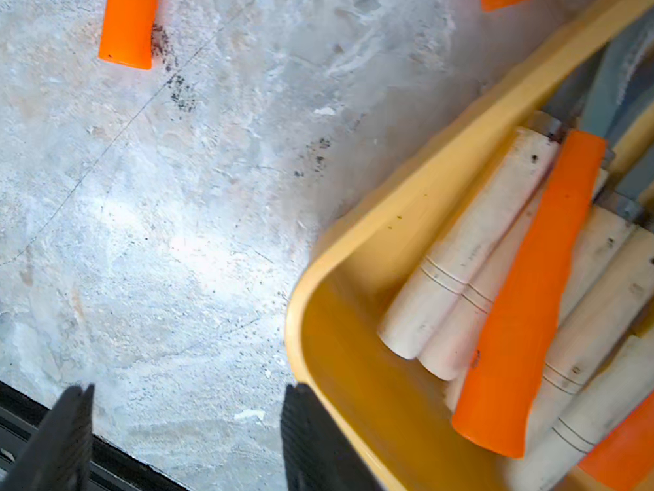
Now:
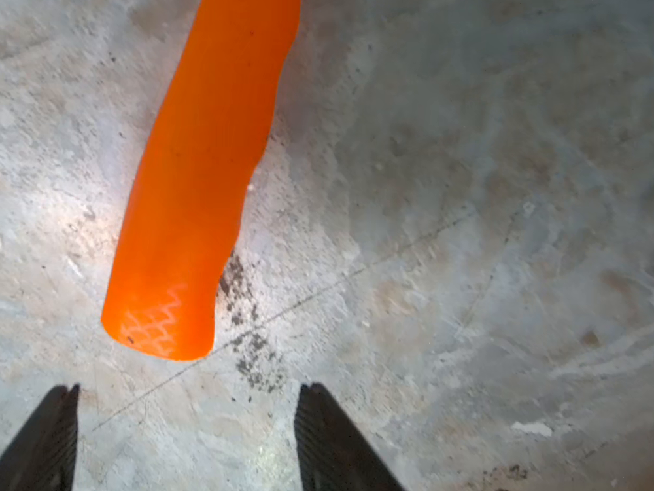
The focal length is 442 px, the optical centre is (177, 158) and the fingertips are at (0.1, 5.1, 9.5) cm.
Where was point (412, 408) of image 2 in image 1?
[261, 109]
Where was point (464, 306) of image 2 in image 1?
[274, 40]
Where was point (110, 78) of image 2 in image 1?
out of view
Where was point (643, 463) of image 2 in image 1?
[385, 124]
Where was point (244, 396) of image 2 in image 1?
[177, 116]
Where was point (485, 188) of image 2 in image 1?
out of view
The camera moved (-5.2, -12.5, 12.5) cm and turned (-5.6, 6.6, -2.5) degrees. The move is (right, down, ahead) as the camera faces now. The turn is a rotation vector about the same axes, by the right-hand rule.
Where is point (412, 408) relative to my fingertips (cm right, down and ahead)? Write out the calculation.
Same point in image 1: (261, 109)
Lens distortion: small
Without the rotation = (261, 109) rotated by (5.6, -6.6, 2.5) degrees = (213, 68)
Disparity in y = 68 − 408 = -340 px
Pixels from centre = 68 − 158 = -90 px
Depth = (focal length × move down − pixels from centre × move ahead) / disparity = (442 × (-12.5) − (-90) × 12.5) / (-340) = (-5525 − (-1125)) / (-340) = -4400 / (-340) = 12.9 cm
Right of the camera ≈ 6.8 cm
Down from the camera ≈ 6.8 cm
From the fingertips = (right, down, depth) − fingertips = (6.8, 6.8, 12.9) − (0.1, 5.1, 9.5) = (6.7, 1.7, 3.4) cm
Is that point where the fingertips would close? no
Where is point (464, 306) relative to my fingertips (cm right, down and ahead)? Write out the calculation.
Same point in image 1: (274, 40)
Lens distortion: small, but non-square pixels can throw off triangulation
Depth by eye ≈ 12.5 cm
Right of the camera ≈ 8.1 cm
Down from the camera ≈ 3.9 cm
From the fingertips = (right, down, depth) − fingertips = (8.1, 3.9, 12.5) − (0.1, 5.1, 9.5) = (8.0, -1.2, 3.0) cm
Is that point where the fingertips would close? no
